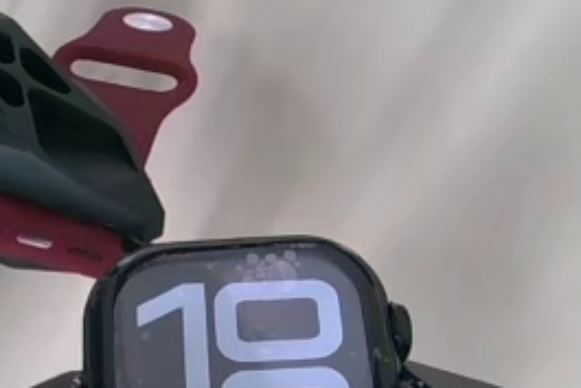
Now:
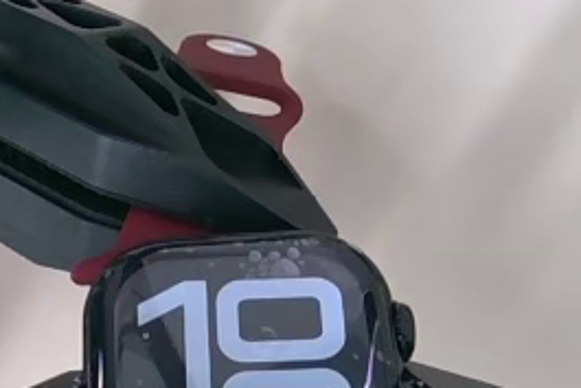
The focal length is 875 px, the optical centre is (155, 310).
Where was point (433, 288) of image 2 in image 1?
[376, 261]
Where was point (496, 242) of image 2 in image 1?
[433, 216]
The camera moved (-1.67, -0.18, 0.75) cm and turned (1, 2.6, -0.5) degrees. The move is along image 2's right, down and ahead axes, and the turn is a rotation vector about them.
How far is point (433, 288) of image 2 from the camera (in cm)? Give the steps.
In image 1: (376, 261)
Lens distortion: small
Corrected for the turn = (376, 261) rotated by (-1, -2.6, 0.5) degrees = (334, 278)
Disparity in x = 334 - 433 = -99 px
Pixels from centre = 334 - 155 = 179 px
Depth = (focal length * move right - pixels from centre * move ahead) / disparity = (875 * (-1.67) - 179 * 0.75) / (-99) = (-1461.25 - 134.25) / (-99) = -1595.5 / (-99) = 16.1 cm
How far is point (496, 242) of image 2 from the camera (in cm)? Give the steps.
In image 1: (433, 216)
Lens distortion: small
Corrected for the turn = (433, 216) rotated by (-1, -2.6, 0.5) degrees = (390, 235)
Disparity in x = 390 - 496 = -106 px
Pixels from centre = 390 - 155 = 235 px
Depth = (focal length * move right - pixels from centre * move ahead) / disparity = (875 * (-1.67) - 235 * 0.75) / (-106) = (-1461.25 - 176.25) / (-106) = -1637.5 / (-106) = 15.4 cm
